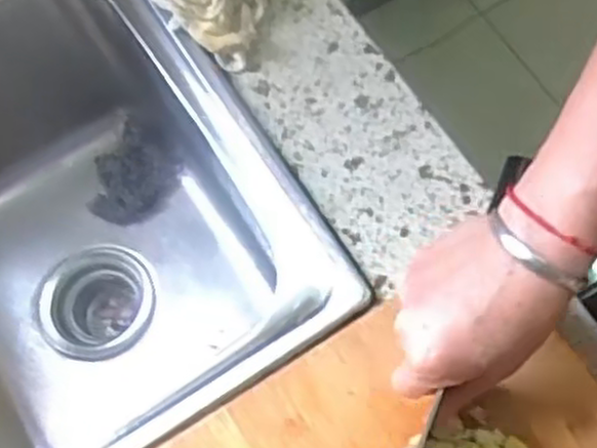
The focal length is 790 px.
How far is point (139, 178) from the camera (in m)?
0.760
